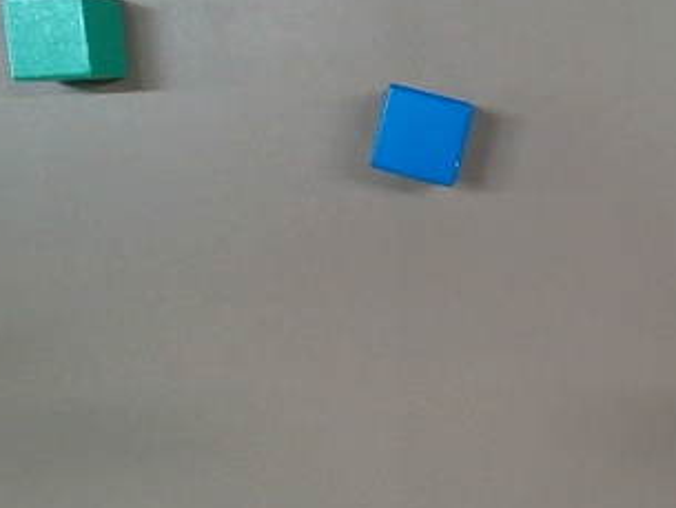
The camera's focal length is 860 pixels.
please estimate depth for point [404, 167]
48.4 centimeters.
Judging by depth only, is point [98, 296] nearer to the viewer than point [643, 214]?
No.
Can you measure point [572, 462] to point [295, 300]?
21.4 centimeters.
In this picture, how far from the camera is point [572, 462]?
55.9 centimeters.
